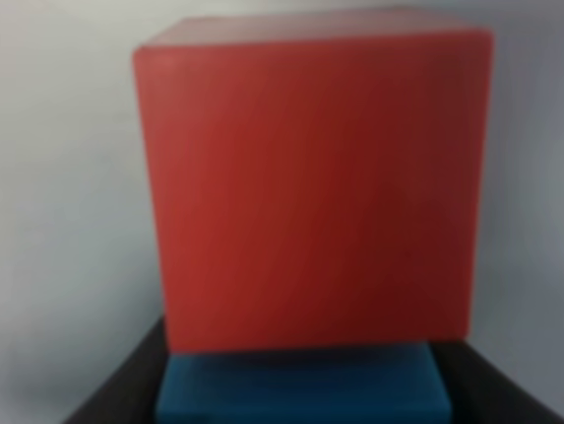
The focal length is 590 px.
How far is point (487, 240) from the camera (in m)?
0.124
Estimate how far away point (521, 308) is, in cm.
13.0
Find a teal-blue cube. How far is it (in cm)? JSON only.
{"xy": [302, 385], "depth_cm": 8.8}
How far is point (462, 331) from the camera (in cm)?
8.1
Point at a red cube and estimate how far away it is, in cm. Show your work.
Pixel: (312, 188)
Edges: (151, 188), (481, 173)
Size in the image = sqrt((481 - 151)^2 + (188 - 173)^2) = 330 px
True size: about 4.1 cm
Depth = focal length * true size / size in the image = 590 * 4.1 / 330 = 7.3 cm
